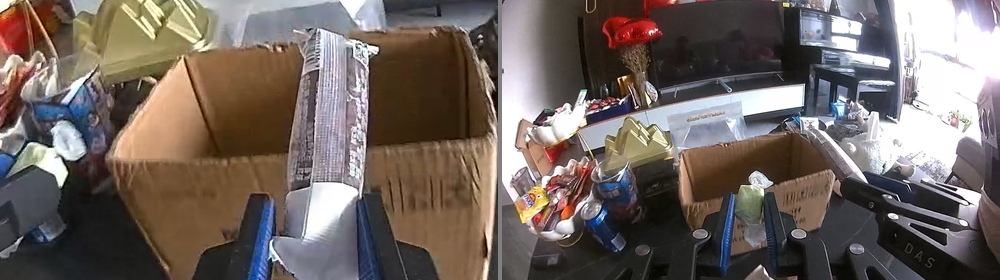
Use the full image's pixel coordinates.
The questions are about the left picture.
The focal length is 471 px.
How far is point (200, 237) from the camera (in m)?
0.290
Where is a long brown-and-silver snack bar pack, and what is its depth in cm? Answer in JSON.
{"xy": [329, 120], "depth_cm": 13.6}
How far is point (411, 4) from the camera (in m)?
1.449
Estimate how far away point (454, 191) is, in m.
0.240
